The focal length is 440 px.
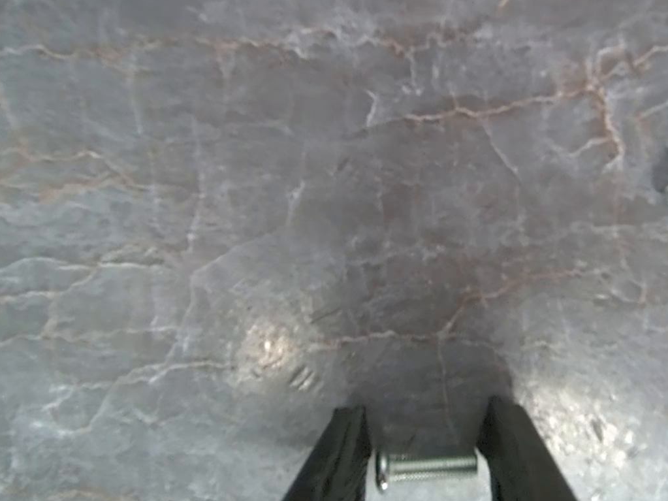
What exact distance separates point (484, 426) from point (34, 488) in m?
0.103

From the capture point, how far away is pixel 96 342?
10.8cm

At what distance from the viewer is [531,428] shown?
0.082 m

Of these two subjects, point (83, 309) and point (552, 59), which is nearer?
point (552, 59)

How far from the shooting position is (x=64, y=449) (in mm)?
118

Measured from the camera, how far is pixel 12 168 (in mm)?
99

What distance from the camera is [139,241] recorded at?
0.099 m

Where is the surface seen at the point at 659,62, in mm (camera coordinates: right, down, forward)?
(60, -32, 68)

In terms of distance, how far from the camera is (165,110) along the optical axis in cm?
8.9

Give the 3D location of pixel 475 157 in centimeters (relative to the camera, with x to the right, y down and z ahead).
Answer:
(2.8, -1.7, 8.0)

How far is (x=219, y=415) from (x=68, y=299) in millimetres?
39

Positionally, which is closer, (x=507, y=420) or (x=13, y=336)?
(x=507, y=420)

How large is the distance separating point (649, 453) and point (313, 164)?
3.70 inches

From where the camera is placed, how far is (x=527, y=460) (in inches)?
2.93

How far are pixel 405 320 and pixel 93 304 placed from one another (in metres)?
0.066

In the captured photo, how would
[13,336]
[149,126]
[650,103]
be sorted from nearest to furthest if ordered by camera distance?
[650,103] → [149,126] → [13,336]

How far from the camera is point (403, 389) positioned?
0.321 feet

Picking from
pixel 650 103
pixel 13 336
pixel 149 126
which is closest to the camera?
pixel 650 103

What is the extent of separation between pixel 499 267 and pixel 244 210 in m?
0.053

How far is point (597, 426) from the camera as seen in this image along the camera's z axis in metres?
0.092

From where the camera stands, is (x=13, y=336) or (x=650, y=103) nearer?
(x=650, y=103)

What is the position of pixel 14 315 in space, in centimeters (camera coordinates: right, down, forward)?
(-6.5, 1.2, 11.0)

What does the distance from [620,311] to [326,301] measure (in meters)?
0.061
